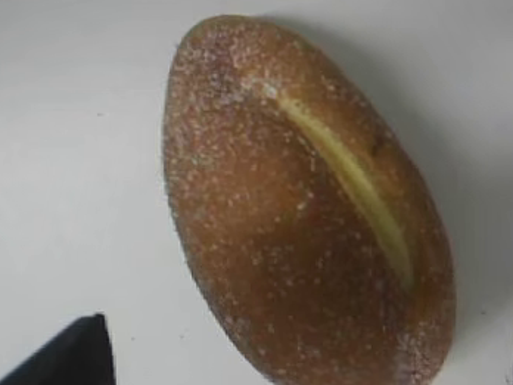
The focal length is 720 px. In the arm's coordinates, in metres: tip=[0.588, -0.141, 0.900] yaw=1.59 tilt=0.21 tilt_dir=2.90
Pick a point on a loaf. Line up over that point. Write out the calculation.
Loaf: at (307, 216)
Spot straight below the gripper: (299, 280)
Offset right in the image ≈ 0.001 m
Offset up in the image ≈ 0.014 m
Image right, in the arm's axes = (cos(yaw), sin(yaw)) = (cos(1.59), sin(1.59)) = (-0.019, 1.000)
Image up, in the arm's axes = (-sin(yaw), cos(yaw)) = (-1.000, -0.019)
Move = offset right × image right + offset up × image up = 0.001 × (-0.019, 1.000) + 0.014 × (-1.000, -0.019) = (-0.014, 0.001) m
Goal = tip + move = (0.588, -0.141) + (-0.014, 0.001) = (0.574, -0.140) m
Length of the move = √((-0.014)² + 0.001²) = 0.014 m
Lined up before moving (within 0.02 m)? 0.014 < 0.02, so yes
